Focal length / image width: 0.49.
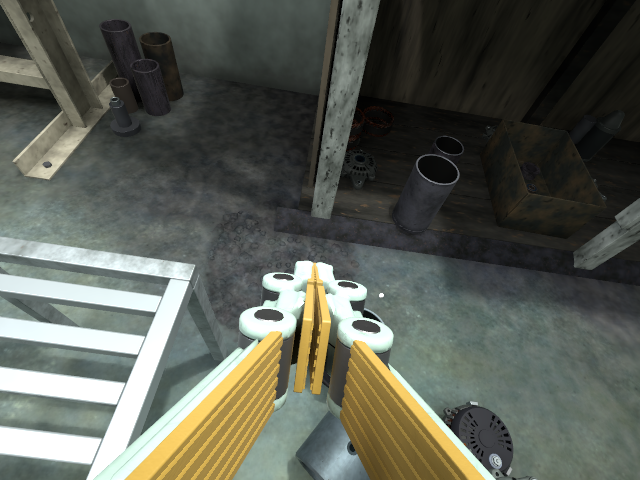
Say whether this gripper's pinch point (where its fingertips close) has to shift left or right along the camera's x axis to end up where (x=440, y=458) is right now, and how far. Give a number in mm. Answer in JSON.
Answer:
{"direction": "right", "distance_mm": 31}

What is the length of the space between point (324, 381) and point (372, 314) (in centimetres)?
20.9

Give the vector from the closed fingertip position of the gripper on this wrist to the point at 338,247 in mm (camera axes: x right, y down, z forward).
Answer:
(58, -13, 735)

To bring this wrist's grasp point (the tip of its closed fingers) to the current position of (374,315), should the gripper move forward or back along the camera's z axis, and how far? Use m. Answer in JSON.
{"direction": "forward", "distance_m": 0.424}

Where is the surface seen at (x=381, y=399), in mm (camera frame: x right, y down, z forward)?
(18, 45, 93)

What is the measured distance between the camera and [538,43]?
112.7 centimetres

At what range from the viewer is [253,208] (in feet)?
3.22

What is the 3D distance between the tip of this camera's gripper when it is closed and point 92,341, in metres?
0.30

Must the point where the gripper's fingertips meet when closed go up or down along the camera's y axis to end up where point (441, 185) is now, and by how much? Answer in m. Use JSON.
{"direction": "up", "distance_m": 0.166}

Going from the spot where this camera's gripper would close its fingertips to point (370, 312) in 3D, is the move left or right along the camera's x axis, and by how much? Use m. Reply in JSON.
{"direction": "right", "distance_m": 0.102}

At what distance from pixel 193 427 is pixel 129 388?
1.122 feet

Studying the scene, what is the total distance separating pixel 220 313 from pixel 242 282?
0.316 ft

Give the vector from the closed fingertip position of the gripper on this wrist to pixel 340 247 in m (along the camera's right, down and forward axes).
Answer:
(0.064, -0.013, 0.736)

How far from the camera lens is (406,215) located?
35.65 inches

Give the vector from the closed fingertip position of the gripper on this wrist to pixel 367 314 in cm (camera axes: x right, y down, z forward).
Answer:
(9.8, 11.1, 43.7)

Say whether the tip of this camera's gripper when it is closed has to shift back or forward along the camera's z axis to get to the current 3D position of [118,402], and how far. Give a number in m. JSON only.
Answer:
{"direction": "forward", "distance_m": 0.132}

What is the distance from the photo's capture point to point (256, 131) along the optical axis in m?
1.19

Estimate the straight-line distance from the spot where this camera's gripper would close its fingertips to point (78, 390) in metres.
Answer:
0.30

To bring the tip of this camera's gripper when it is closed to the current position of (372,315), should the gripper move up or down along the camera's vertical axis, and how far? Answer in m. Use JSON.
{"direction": "down", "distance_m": 0.112}

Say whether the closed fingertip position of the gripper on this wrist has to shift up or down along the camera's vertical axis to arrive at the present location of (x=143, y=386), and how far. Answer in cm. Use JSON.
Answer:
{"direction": "down", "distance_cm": 11.9}
